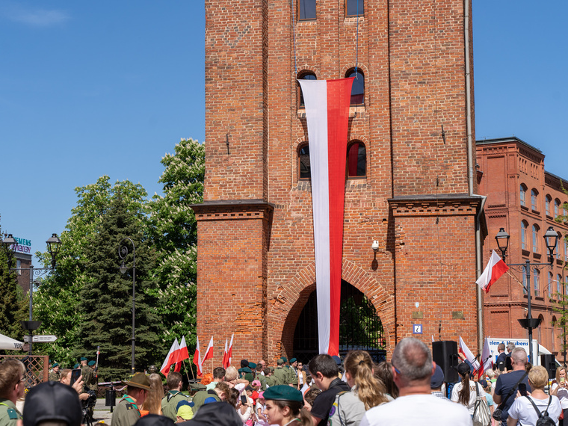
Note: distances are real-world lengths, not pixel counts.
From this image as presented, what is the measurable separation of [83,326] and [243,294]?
1868 cm

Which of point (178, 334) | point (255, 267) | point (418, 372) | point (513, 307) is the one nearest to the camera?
point (418, 372)

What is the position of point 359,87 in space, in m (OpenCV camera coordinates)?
(2.15, -3.61, 21.62)

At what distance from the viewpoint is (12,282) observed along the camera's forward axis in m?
48.1

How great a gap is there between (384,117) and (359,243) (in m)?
3.58

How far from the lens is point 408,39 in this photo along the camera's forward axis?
20.7m

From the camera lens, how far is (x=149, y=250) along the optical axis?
3862 centimetres

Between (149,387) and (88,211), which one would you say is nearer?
(149,387)

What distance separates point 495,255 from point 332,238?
418cm

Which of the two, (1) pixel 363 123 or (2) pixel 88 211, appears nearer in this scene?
(1) pixel 363 123

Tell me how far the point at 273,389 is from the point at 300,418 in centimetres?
28

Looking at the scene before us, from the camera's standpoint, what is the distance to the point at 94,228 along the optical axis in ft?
142

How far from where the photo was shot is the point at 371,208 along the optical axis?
21007mm

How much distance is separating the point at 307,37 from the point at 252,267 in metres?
6.85

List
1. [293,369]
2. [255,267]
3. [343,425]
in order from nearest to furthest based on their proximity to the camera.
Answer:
1. [343,425]
2. [293,369]
3. [255,267]

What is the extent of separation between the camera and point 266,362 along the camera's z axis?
68.6ft

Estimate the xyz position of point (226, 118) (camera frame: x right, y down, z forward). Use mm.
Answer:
(-1641, -2678, 21381)

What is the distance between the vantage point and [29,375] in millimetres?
17568

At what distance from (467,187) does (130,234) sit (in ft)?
74.7

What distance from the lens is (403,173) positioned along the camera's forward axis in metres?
20.3

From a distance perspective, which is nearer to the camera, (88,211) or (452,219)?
(452,219)

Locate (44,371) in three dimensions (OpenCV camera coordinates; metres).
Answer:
(-5.16, 3.41, 16.28)

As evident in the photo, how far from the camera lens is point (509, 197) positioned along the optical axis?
56.8 m
